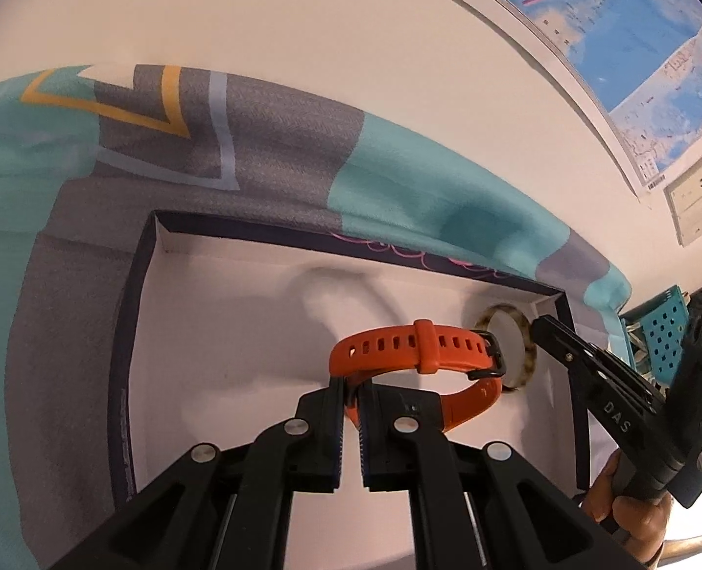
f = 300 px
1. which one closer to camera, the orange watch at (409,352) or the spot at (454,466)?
the spot at (454,466)
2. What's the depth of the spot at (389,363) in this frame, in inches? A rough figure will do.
about 4 inches
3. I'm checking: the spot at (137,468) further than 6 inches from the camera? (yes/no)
no
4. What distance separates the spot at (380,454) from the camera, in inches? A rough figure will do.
about 3 inches
